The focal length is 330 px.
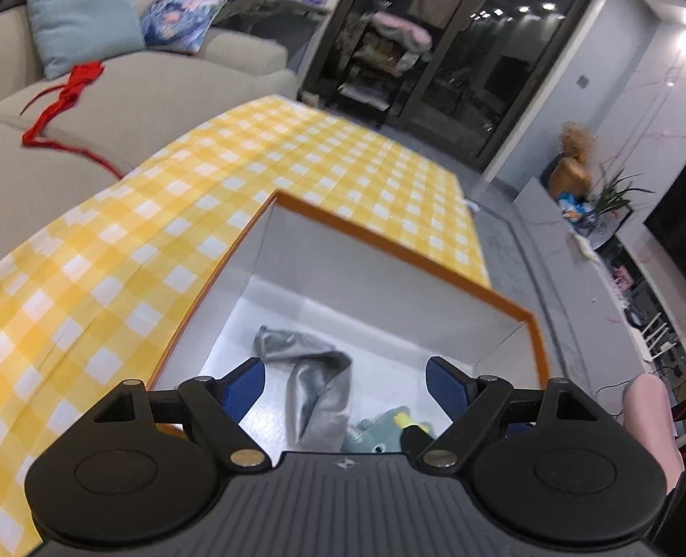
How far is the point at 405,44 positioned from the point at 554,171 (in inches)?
52.81

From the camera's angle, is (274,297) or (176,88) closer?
(274,297)

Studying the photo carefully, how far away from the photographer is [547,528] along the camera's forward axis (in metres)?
0.032

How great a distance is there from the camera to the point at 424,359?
0.350m

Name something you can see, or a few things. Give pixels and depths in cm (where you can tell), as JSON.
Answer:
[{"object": "plush toy", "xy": [383, 433], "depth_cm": 24.1}, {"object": "grey cloth", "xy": [316, 378], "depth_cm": 26.3}, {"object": "yellow checked tablecloth", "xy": [123, 264], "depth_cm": 27.9}, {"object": "box", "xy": [401, 251], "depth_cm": 28.6}, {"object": "beige sofa", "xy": [136, 102], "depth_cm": 50.6}, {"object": "red ribbon", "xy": [62, 106]}]

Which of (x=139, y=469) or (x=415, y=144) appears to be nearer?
(x=139, y=469)

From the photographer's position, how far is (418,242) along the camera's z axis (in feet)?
1.697

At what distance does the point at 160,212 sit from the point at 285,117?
439 millimetres

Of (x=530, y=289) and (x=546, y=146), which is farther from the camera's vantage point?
(x=546, y=146)

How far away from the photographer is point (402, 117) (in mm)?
2293

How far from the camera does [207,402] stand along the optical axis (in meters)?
0.078

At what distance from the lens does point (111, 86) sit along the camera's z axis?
0.505 m

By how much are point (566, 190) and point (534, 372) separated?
2148 millimetres

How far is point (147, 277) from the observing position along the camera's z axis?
28.3cm

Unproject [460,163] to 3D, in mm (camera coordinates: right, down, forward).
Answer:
(949, -939, 2428)

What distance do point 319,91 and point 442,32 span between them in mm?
1047

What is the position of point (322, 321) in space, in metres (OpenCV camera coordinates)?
(-0.021, 0.043, 0.333)

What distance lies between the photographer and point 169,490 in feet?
0.141
